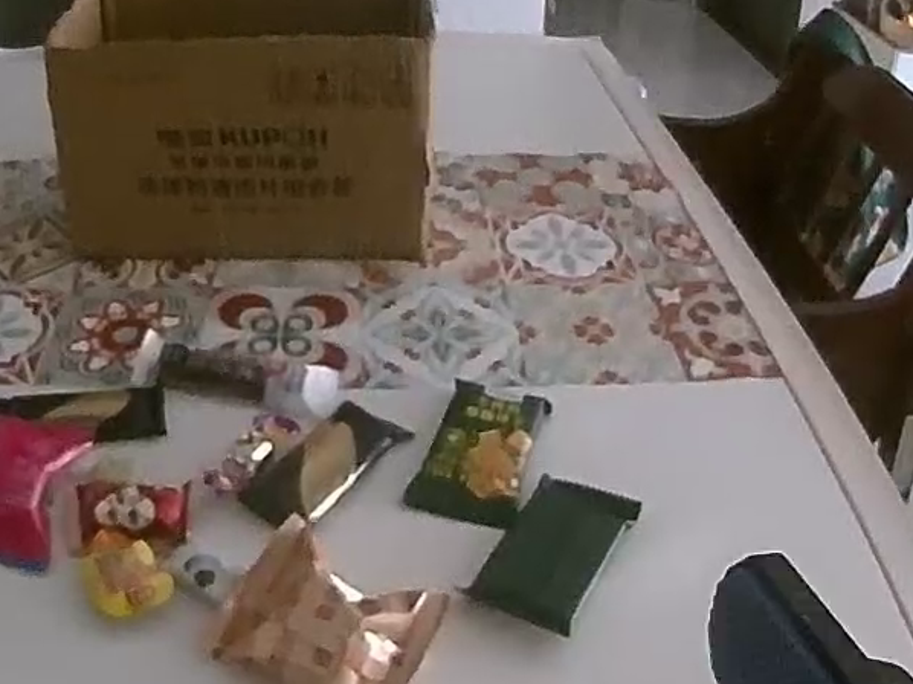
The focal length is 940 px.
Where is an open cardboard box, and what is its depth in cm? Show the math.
Location: (240, 122)
Edge pixels: (51, 119), (433, 115)
Size in the image = sqrt((433 - 51)^2 + (119 - 115)^2) = 382 px
Actual size: about 22.6 cm
Depth = focal length * actual size / size in the image = 940 * 22.6 / 382 = 55.6 cm
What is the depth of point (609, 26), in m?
3.297
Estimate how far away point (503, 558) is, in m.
0.378
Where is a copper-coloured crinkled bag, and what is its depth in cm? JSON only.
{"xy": [332, 626], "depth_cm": 32.7}
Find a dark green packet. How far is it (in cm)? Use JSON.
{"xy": [553, 553], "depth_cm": 37.9}
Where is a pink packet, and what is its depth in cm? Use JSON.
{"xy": [16, 489], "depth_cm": 39.8}
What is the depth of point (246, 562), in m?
0.393
